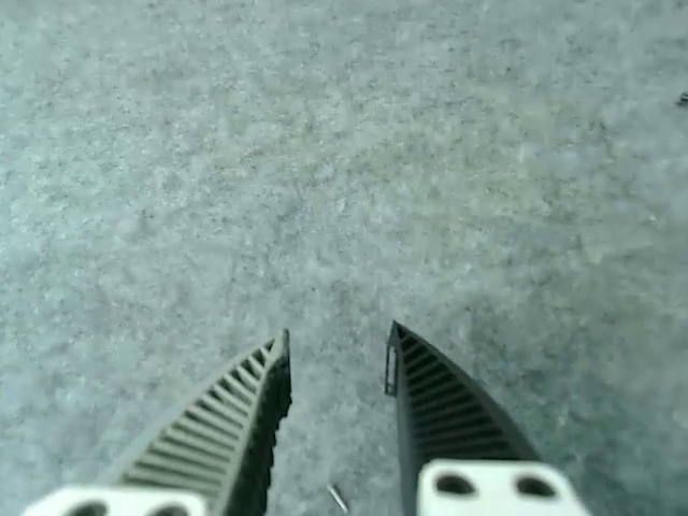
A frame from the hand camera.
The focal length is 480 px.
Input: farther from camera: point 591,17 than point 547,380? (Y/N)
Output: Y.
Input: What is the distance between the camera and point 259,297? Use inches.
Output: 7.7
Input: how far point 663,162 from point 536,348
Use inches.
Output: 3.4
Input: Judging from the image, how far is point 547,380 from point 361,29? Use inches.
Output: 7.7
